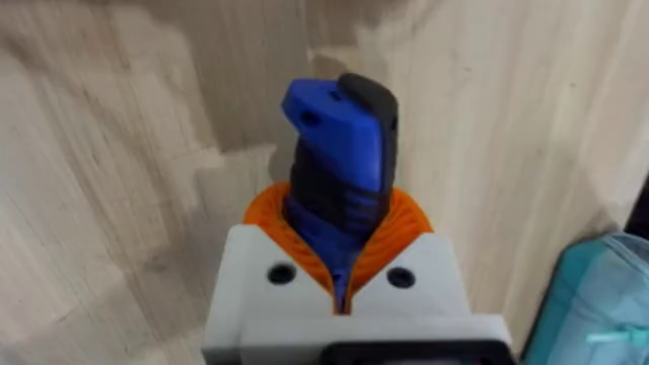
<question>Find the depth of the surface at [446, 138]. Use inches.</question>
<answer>~10.2 in.</answer>
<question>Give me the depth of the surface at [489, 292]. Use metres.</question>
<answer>~0.366 m.</answer>
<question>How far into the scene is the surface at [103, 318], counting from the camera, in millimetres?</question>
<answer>~252 mm.</answer>
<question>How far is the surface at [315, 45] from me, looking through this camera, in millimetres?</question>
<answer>~203 mm.</answer>
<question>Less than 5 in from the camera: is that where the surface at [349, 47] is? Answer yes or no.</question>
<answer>No.</answer>
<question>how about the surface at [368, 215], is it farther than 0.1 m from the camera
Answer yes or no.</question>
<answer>Yes.</answer>
